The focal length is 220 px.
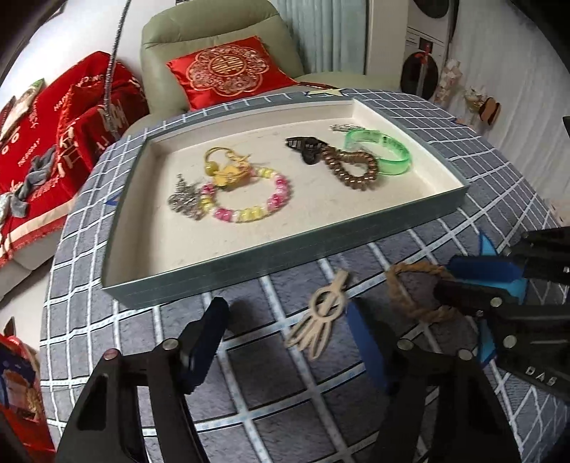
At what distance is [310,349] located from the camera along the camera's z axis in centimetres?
11.1

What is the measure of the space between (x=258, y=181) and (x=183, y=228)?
7.6 centimetres

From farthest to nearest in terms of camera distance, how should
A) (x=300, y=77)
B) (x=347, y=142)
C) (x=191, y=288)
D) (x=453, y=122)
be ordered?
(x=300, y=77), (x=453, y=122), (x=347, y=142), (x=191, y=288)

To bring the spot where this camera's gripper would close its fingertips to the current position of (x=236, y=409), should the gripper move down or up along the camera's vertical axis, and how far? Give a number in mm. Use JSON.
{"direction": "down", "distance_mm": 55}

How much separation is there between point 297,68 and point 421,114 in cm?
84.2

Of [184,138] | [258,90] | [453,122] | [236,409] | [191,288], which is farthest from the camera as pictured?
[258,90]

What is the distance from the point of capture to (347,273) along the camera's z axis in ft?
0.442

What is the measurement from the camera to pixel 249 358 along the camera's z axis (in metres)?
0.109

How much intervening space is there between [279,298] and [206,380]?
0.219 feet

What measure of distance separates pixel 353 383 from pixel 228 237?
125 mm

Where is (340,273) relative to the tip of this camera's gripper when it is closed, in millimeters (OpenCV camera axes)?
(33, -16, 5)

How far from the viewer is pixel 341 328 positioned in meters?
0.117

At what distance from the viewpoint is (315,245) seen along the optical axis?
12.7cm

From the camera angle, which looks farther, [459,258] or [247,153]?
[247,153]

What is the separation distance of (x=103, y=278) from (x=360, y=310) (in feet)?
0.495

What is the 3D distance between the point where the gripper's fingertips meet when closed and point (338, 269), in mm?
39

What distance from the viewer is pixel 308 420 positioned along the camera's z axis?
0.287ft

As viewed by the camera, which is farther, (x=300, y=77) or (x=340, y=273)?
(x=300, y=77)

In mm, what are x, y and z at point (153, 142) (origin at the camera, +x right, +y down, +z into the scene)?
(-169, -127, 217)

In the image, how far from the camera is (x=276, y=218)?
16.3 cm

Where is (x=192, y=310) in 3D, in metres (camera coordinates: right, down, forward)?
(-0.060, 0.042, 0.126)

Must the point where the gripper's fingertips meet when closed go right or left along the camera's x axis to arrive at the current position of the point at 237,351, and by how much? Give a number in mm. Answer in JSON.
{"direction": "left", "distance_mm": 28}

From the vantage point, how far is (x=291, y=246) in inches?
4.72

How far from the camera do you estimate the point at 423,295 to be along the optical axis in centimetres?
12.5

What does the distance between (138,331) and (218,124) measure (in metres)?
0.242

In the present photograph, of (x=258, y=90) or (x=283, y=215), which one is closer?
(x=283, y=215)

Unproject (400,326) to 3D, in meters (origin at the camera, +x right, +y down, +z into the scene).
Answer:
(0.069, 0.051, 0.115)
